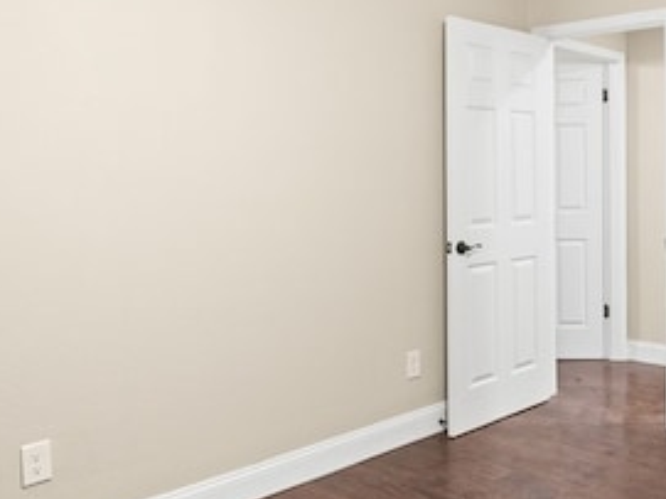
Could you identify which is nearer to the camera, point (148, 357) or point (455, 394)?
point (148, 357)

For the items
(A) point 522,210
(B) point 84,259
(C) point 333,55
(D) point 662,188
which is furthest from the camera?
(D) point 662,188

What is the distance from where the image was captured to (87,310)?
2.88m

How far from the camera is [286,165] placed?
11.0 feet

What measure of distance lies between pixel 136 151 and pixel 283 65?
0.73m

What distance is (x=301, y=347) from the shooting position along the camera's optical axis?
344cm

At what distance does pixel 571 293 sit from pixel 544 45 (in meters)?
1.92

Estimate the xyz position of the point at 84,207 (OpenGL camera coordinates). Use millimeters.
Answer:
(-808, 155, -2851)

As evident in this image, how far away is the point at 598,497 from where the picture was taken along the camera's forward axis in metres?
3.01

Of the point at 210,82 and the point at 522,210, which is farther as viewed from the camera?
the point at 522,210

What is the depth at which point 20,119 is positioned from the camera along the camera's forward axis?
2701mm

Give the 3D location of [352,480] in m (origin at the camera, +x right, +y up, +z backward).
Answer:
(0.11, -0.99, -3.44)

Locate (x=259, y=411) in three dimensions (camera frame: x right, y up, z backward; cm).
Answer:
(-27, -65, -333)

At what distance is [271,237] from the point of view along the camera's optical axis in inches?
131

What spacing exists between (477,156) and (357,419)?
1.42 m

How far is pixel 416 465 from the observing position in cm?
353

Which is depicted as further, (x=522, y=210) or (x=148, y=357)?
(x=522, y=210)

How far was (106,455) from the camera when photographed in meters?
2.96

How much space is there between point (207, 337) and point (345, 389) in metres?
0.74

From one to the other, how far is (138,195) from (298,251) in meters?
0.73

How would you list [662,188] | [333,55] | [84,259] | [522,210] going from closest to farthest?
[84,259], [333,55], [522,210], [662,188]

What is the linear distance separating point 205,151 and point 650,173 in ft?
11.0

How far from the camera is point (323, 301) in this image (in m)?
3.50
